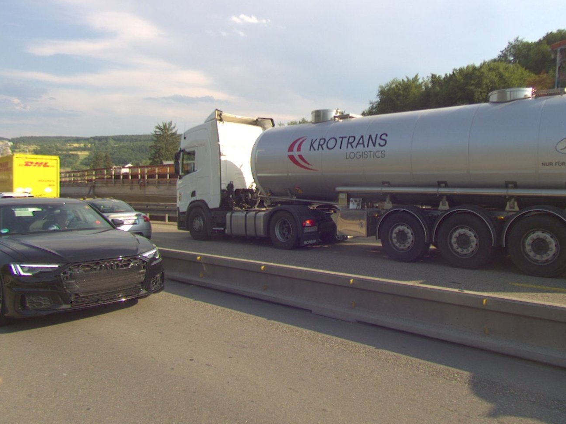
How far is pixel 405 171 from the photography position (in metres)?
9.04

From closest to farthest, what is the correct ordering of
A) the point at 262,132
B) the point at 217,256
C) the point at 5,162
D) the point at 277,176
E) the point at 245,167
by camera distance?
the point at 217,256 → the point at 277,176 → the point at 262,132 → the point at 245,167 → the point at 5,162

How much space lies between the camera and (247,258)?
1005 centimetres

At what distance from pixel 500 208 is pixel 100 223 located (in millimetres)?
7799

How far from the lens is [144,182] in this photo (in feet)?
119

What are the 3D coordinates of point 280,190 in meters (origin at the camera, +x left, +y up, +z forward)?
(0.06, 0.57, 11.89)

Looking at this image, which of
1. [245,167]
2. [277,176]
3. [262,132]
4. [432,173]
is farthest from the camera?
[245,167]

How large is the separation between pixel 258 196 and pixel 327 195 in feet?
8.19

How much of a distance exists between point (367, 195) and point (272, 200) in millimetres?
3281

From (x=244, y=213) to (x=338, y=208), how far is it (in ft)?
8.73

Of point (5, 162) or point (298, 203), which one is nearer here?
point (298, 203)

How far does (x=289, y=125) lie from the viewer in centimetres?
1203

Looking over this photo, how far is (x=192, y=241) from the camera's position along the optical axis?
45.7 ft

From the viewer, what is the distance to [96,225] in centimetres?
714

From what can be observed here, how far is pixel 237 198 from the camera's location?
46.4ft

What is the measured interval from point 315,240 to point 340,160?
2255 millimetres

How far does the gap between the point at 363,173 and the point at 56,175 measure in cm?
2597

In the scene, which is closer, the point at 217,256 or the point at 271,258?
the point at 271,258

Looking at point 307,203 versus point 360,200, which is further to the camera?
point 307,203

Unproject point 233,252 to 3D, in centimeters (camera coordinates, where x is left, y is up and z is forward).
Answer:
(122, -97, 1101)

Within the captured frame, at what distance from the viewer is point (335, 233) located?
12.1m

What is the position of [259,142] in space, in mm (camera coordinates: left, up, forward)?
(786, 2288, 14722)

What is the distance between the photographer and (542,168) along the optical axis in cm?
724
